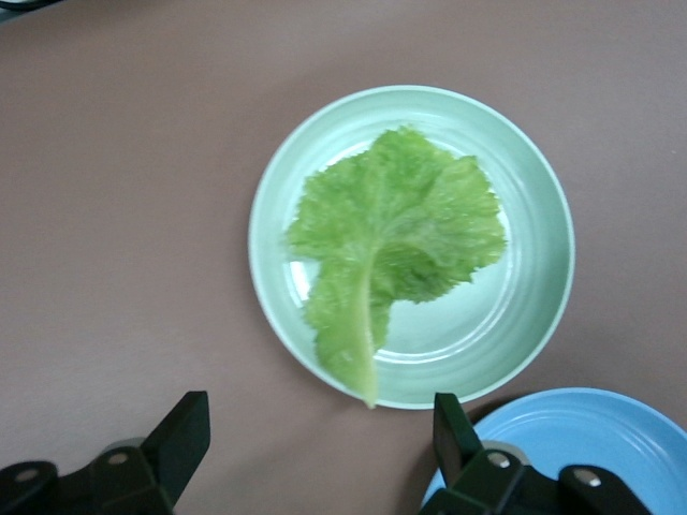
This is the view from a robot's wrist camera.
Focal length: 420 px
Question: Check: the lettuce located at 391,230 nearer than 500 millimeters to camera?
Answer: Yes.

Question: Find the distance between pixel 34,397 and the camera. No need to be exact. Tell me briefly.
Answer: In this image, the depth of pixel 34,397 is roughly 248 millimeters.

Question: Please tell me the depth of pixel 81,212 as seen from the camera. No need to be exact. Tell me briefly.
Answer: The camera sees pixel 81,212 at a depth of 264 millimeters.

Question: Give an estimate of the distance between the lettuce located at 391,230 and pixel 219,23. No need to be exact. Tell me briefly.
Answer: The 3D distance between the lettuce located at 391,230 and pixel 219,23 comes to 190 millimeters.

Question: Need depth of pixel 67,124 from the camera. No need to be exact. Tell me briefly.
Answer: Pixel 67,124 sits 271 millimeters from the camera.

